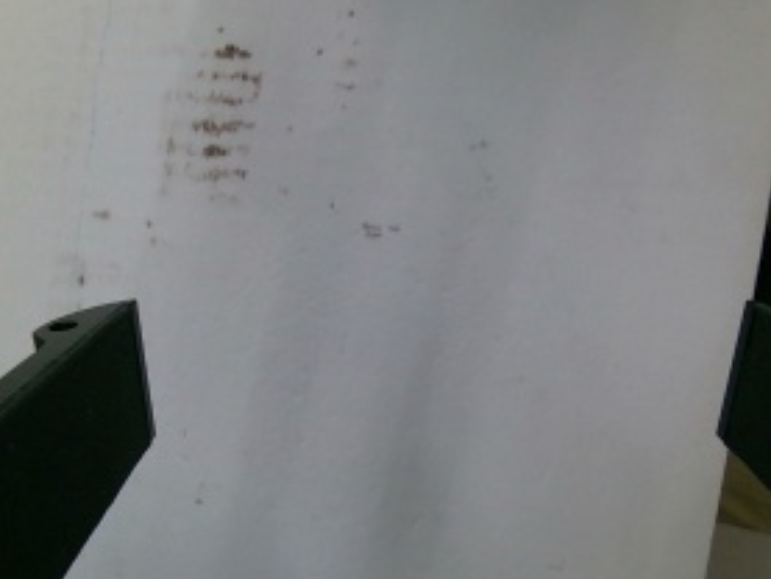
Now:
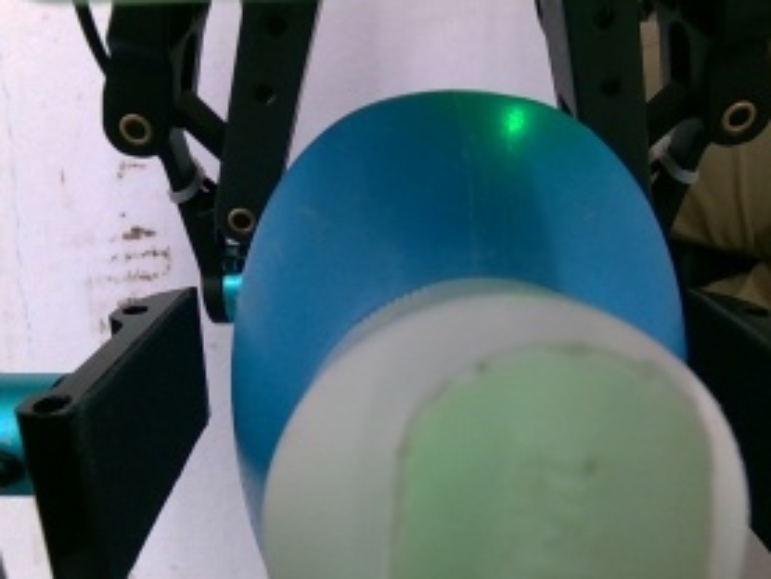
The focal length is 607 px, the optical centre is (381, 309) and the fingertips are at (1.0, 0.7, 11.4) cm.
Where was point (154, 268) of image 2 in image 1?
[240, 93]
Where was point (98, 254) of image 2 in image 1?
[184, 68]
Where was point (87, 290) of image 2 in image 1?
[163, 104]
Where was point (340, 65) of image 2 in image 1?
out of view
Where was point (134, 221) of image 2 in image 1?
[231, 39]
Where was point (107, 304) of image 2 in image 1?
[180, 123]
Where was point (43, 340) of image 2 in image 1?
[104, 150]
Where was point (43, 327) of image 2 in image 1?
[108, 135]
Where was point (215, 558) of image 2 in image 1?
[231, 432]
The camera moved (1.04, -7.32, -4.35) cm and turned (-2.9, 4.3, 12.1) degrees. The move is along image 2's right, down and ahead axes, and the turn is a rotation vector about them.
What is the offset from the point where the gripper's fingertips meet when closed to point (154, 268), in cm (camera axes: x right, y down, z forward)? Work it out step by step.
Match in image 1: (240, 93)
Lens distortion: small
Without the rotation = (240, 93) rotated by (2.9, -4.3, -12.1) degrees = (141, 93)
Disparity in y = 93 - 268 = -175 px
Pixels from centre = 93 - 309 = -216 px
Depth = (focal length * move down - pixels from centre * move ahead) / disparity = (607 * (-7.32) - (-216) * (-4.35)) / (-175) = (-4443.24 - 939.6) / (-175) = -5382.84 / (-175) = 30.8 cm
Right of the camera = (x - centre x) * depth / focal length = (154 - 381) * 30.8 / 607 = -11.5 cm
Down from the camera = (y - centre y) * depth / focal length = (268 - 309) * 30.8 / 607 = -2.1 cm
From the fingertips = (right, down, depth) - fingertips = (-11.5, -2.1, 30.8) - (1.0, 0.7, 11.4) = (-12.5, -2.8, 19.4) cm
Between the fingers? no
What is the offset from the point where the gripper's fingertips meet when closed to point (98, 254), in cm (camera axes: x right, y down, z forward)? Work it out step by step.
Match in image 1: (184, 68)
Lens distortion: small
Without the rotation = (184, 68) rotated by (2.9, -4.3, -12.1) degrees = (75, 78)
Disparity in y = 78 - 254 = -176 px
Pixels from centre = 78 - 309 = -231 px
Depth = (focal length * move down - pixels from centre * move ahead) / disparity = (607 * (-7.32) - (-231) * (-4.35)) / (-176) = (-4443.24 - 1004.85) / (-176) = -5448.09 / (-176) = 31.0 cm
Right of the camera = (x - centre x) * depth / focal length = (98 - 381) * 31.0 / 607 = -14.5 cm
Down from the camera = (y - centre y) * depth / focal length = (254 - 309) * 31.0 / 607 = -2.8 cm
From the fingertips = (right, down, depth) - fingertips = (-14.5, -2.8, 31.0) - (1.0, 0.7, 11.4) = (-15.5, -3.5, 19.6) cm
Between the fingers? no
